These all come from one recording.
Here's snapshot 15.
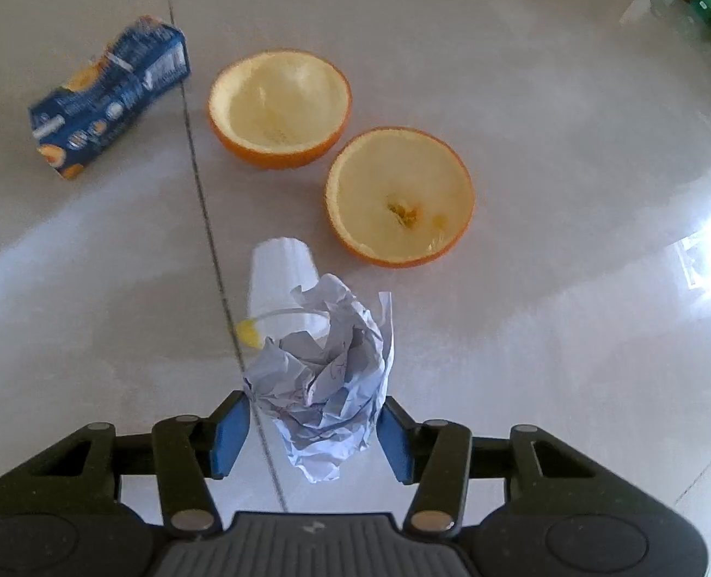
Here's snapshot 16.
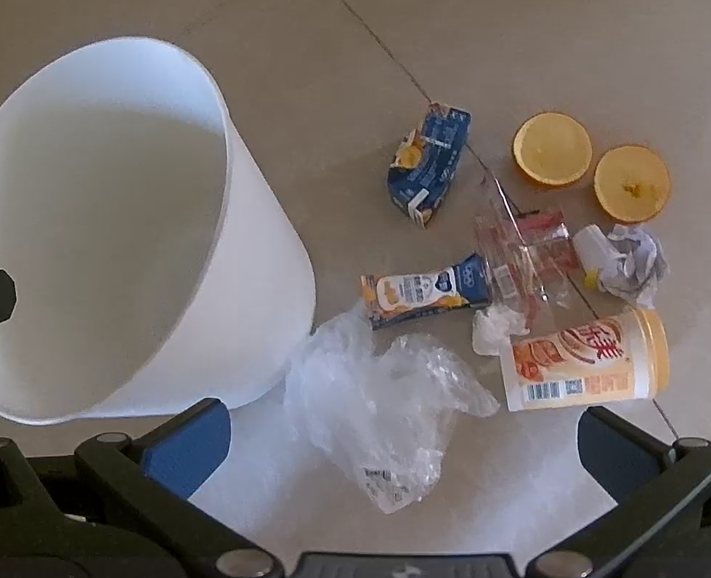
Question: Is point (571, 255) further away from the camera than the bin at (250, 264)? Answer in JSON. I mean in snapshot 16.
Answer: {"estimate": true}

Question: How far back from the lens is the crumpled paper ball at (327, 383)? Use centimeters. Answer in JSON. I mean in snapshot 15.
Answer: {"estimate_cm": 12.0}

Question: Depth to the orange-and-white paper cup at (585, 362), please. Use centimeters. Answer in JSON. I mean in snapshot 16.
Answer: {"estimate_cm": 40.6}

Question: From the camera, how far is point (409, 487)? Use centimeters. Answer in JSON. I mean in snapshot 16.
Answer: {"estimate_cm": 41.9}

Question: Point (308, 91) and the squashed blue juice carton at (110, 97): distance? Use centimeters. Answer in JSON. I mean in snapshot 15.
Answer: {"estimate_cm": 12.2}

